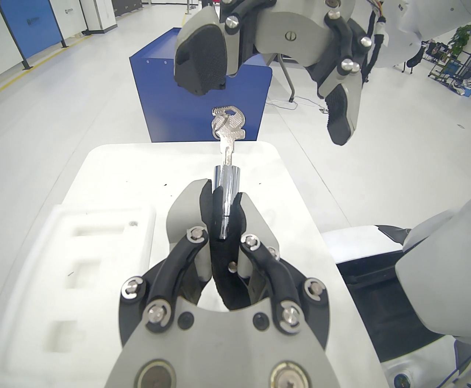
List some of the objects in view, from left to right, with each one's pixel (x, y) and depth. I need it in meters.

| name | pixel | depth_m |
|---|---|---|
| white foam tray | [59, 329] | 0.232 |
| blue metal cabinet | [171, 113] | 0.585 |

